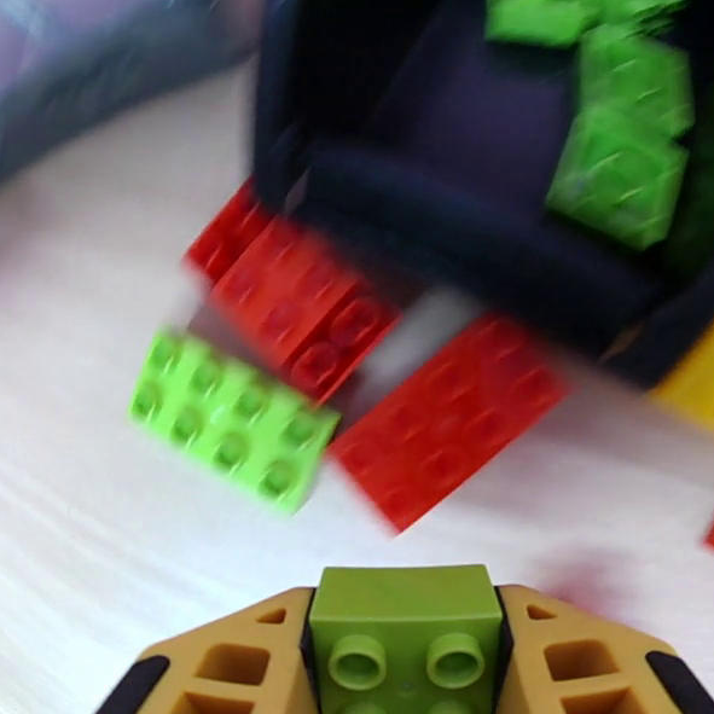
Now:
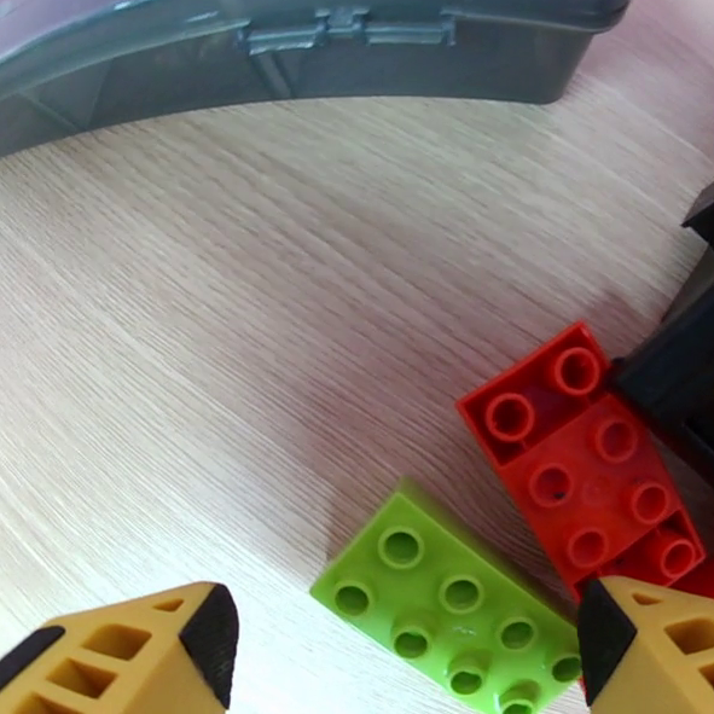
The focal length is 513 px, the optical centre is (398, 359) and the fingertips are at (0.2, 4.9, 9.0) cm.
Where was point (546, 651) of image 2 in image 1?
[281, 422]
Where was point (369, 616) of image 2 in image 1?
[153, 418]
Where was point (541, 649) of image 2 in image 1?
[276, 420]
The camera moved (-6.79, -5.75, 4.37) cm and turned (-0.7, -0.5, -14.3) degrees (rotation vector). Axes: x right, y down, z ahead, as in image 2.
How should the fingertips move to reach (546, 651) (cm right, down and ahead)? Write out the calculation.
Same point in image 1: (281, 422)
Lens distortion: too large to triangulate
Estimated depth ≈ 9.5 cm
Right of the camera ≈ 3.3 cm
Down from the camera ≈ 6.5 cm
From the fingertips = (right, down, depth) - fingertips = (3.3, 6.5, 9.5) - (0.2, 4.9, 9.0) = (3.1, 1.6, 0.5) cm
Would closing now pinch that exact spot? maybe
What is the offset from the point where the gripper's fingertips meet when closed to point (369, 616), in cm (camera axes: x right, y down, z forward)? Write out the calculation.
Same point in image 1: (153, 418)
Lens distortion: too large to triangulate
Estimated depth ≈ 9.9 cm
Right of the camera ≈ -0.6 cm
Down from the camera ≈ 5.5 cm
From the fingertips = (right, down, depth) - fingertips = (-0.6, 5.5, 9.9) - (0.2, 4.9, 9.0) = (-0.8, 0.6, 0.9) cm
Would closing now pinch that exact spot? maybe
